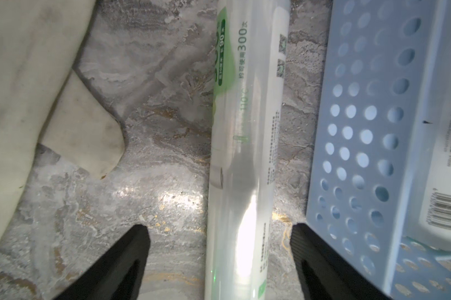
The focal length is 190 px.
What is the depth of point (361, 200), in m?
0.12
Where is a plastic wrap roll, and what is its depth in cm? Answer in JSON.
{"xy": [253, 8], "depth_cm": 10.5}
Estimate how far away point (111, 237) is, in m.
0.15
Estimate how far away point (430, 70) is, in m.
0.09
